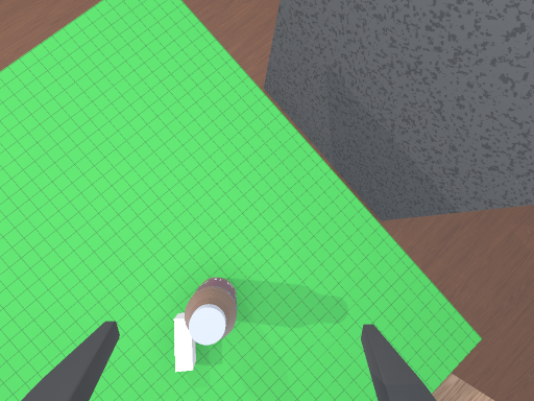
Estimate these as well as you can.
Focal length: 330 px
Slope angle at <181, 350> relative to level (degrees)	0
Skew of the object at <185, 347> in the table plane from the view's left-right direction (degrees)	87
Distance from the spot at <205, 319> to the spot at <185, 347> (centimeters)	11
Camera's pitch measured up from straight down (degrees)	8
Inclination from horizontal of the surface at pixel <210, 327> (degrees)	0
